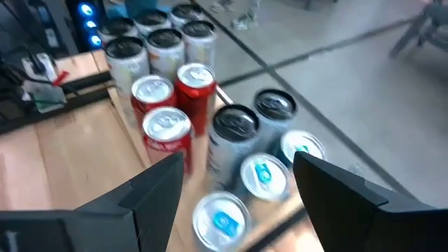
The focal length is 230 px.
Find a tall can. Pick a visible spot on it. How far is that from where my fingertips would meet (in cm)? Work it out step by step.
Where the fingertips would meet: pixel (244, 163), depth: about 10.9 cm
Tall can: pixel (198, 30), depth: about 36.3 cm
Ahead = object depth - fingertip depth = 36.3 - 10.9 = 25.4 cm
Right of the fingertips: about -4.9 cm
Down from the fingertips: about -16.9 cm
Straight-line distance = sqrt(ahead^2 + right^2 + down^2) = sqrt(25.4^2 + (-4.9)^2 + (-16.9)^2) = 30.9 cm
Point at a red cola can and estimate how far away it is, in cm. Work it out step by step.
Location: (166, 123)
Edges: (144, 142), (191, 141)
Span in the image = sqrt((191 - 144)^2 + (142 - 141)^2) = 47 px
Physical span: about 5.7 cm
Depth = focal length * physical span / span in the image = 230 * 5.7 / 47 = 27.9 cm
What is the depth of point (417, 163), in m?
1.531
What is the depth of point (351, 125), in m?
1.691
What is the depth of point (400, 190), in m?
1.388
